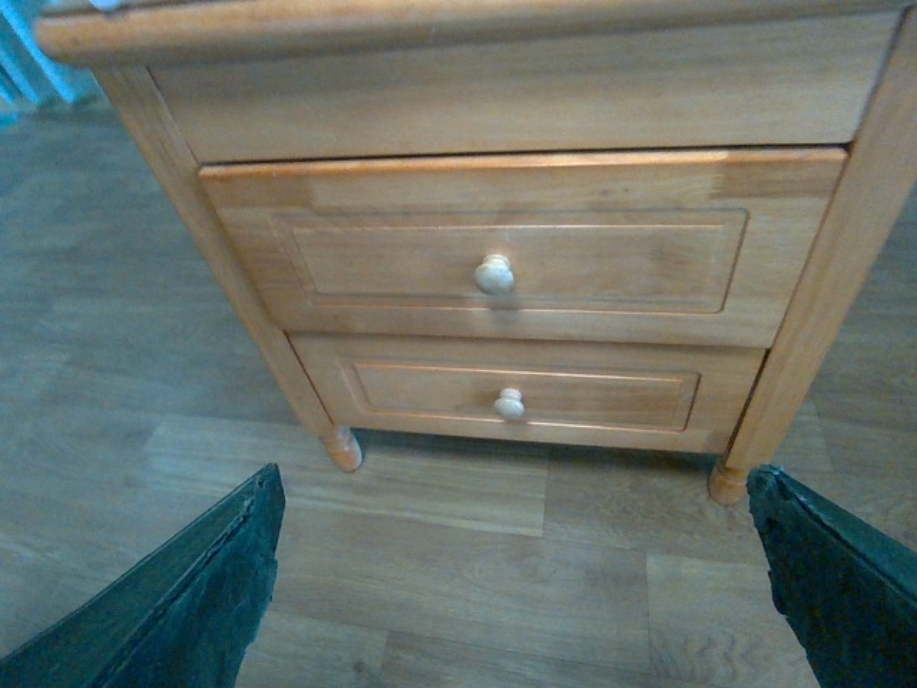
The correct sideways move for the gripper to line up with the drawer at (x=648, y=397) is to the right.
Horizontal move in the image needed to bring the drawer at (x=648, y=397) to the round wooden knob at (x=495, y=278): left.
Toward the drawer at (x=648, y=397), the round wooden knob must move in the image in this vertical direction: down.
